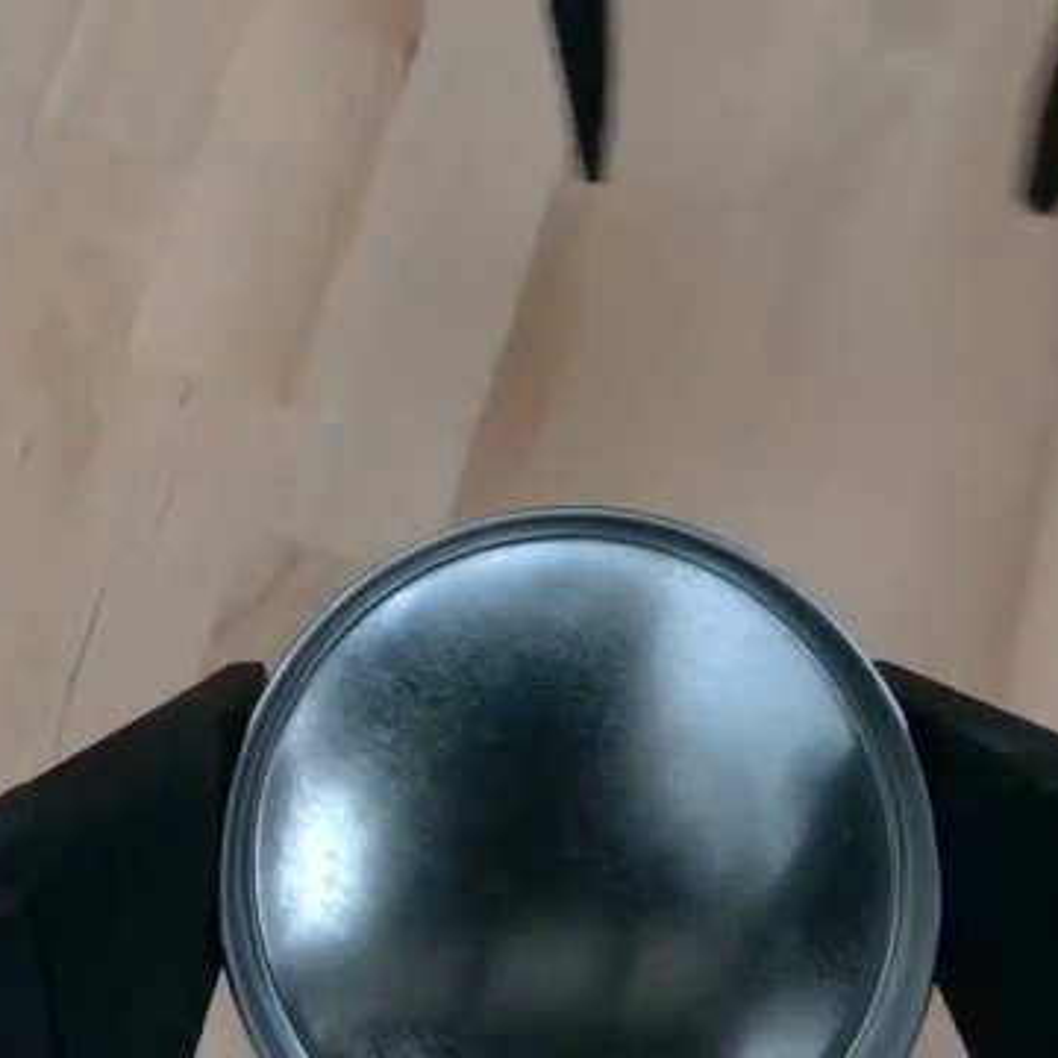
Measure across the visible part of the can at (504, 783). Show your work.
Real span ≈ 6.5 cm
Edges: (233, 783), (921, 783)
Span in the image = 921 - 233 = 688 px
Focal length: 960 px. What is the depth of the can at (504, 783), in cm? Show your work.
Distance = focal length × real span / span in the image = 960 × 6.5 / 688 = 9.1 cm
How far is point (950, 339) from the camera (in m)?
0.24
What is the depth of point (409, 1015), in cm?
9.1
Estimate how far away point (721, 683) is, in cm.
9.8
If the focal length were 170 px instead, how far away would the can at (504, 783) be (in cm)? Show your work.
Distance = focal length × real span / span in the image = 170 × 6.5 / 688 = 1.6 cm
